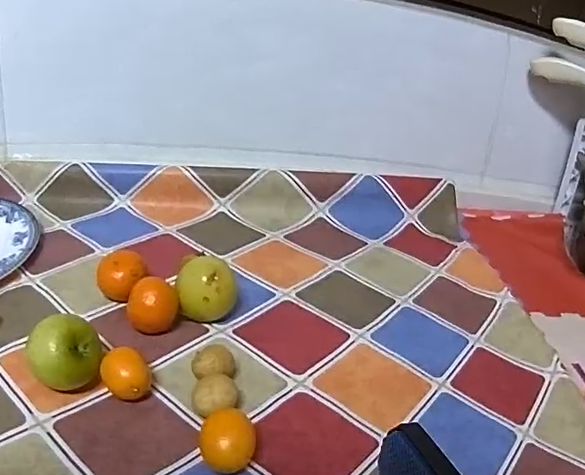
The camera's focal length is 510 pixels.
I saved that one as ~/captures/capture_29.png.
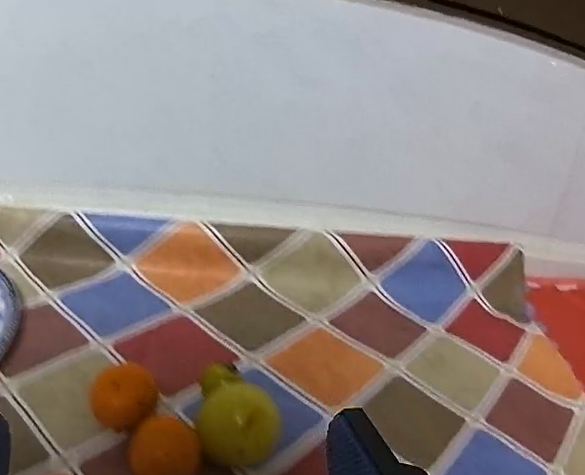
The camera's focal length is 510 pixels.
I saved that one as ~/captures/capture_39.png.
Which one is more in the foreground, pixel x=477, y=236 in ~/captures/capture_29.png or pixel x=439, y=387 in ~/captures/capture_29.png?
Pixel x=439, y=387 in ~/captures/capture_29.png is in front.
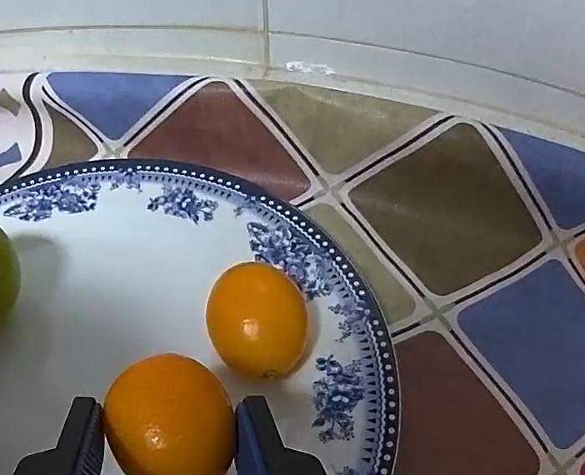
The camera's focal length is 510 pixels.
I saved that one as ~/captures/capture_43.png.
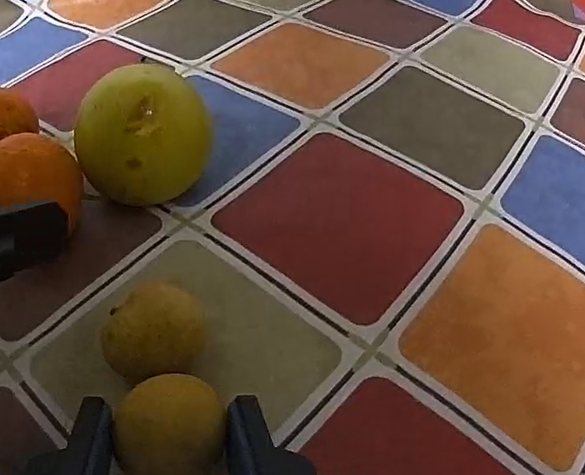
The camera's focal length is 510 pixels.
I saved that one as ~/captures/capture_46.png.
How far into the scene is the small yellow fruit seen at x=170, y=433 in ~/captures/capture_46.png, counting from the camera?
Estimated at 105 millimetres.
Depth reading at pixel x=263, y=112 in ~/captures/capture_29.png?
About 559 millimetres from the camera.
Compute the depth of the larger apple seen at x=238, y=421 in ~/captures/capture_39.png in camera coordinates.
Estimated at 254 millimetres.
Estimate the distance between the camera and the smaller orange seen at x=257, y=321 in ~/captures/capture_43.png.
About 151 millimetres from the camera.
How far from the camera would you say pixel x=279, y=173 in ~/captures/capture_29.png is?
The depth is 558 millimetres.
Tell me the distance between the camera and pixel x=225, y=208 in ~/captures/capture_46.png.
Close to 179 millimetres.
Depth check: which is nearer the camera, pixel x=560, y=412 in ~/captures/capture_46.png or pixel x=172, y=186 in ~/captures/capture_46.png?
Pixel x=560, y=412 in ~/captures/capture_46.png, by the look of it.
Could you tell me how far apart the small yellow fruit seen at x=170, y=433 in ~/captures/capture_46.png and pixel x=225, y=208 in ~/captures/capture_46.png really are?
Estimated: 91 millimetres.
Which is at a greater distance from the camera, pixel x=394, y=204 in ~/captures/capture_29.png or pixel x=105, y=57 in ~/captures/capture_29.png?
Pixel x=394, y=204 in ~/captures/capture_29.png, it's more distant.
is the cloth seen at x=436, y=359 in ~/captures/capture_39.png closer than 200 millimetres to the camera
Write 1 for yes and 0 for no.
0
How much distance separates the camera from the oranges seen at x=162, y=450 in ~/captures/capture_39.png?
It's 237 millimetres away.
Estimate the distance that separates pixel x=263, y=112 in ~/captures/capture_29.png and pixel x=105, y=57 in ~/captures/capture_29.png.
Around 183 millimetres.
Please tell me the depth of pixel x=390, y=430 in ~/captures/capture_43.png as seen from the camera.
Its depth is about 141 millimetres.
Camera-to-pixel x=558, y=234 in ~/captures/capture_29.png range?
It's roughly 619 millimetres from the lens.
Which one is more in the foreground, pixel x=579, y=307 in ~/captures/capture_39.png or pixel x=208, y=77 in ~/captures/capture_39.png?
Pixel x=208, y=77 in ~/captures/capture_39.png.
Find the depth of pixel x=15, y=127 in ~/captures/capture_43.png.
I'd estimate 251 millimetres.
